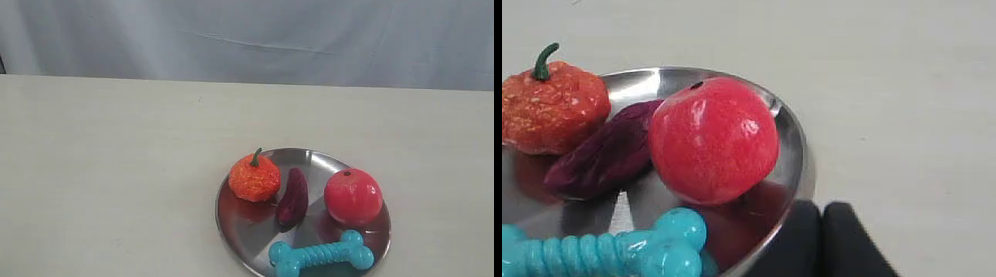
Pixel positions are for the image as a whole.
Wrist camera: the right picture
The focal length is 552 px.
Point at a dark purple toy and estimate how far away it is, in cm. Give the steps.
Position in the image: (602, 153)
Edge pixels: (595, 132), (633, 180)
Apparent span = √((633 - 595)² + (180 - 132)²) = 61 px
Real span ≈ 4.2 cm
Distance = focal length · real span / apparent span = 552 · 4.2 / 61 = 38.0 cm
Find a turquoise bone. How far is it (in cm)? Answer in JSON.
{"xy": [577, 258], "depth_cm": 31.5}
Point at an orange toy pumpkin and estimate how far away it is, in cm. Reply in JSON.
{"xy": [549, 107], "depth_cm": 40.0}
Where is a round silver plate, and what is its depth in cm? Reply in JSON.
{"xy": [793, 160], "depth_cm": 40.1}
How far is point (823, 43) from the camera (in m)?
0.552
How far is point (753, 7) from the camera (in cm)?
63.5
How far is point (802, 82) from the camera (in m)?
0.496
